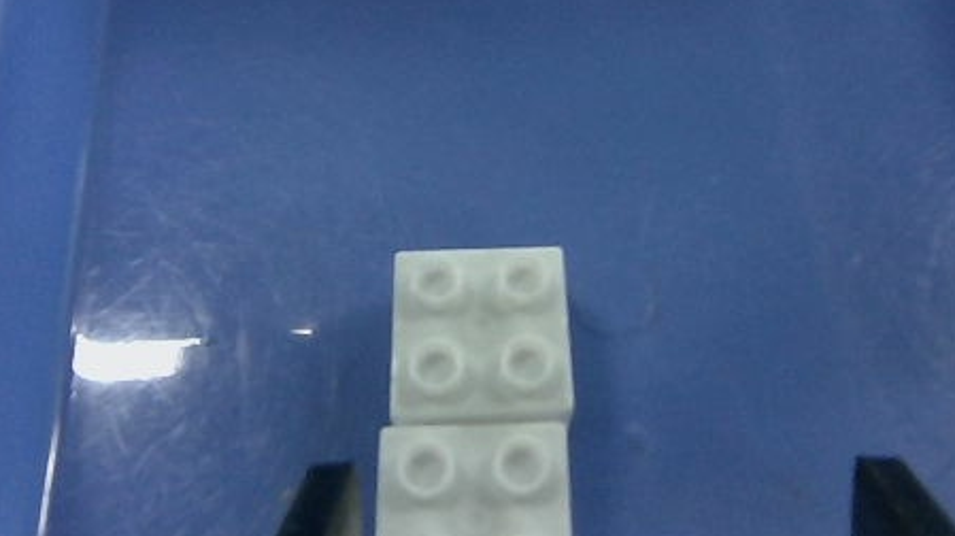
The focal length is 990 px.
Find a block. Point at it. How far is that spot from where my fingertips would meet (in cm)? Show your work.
Where the fingertips would meet: pixel (602, 498), depth ≈ 16.0 cm
Block: pixel (475, 509), depth ≈ 16.5 cm
Ahead = object depth - fingertip depth = 16.5 - 16.0 = 0.5 cm
Right of the fingertips ≈ -2.1 cm
Down from the fingertips ≈ 0.4 cm
Distance = √(ahead² + right² + down²) = √(0.5² + (-2.1)² + 0.4²) = 2.2 cm
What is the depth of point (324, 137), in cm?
22.4
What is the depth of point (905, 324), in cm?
20.6
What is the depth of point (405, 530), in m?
0.16
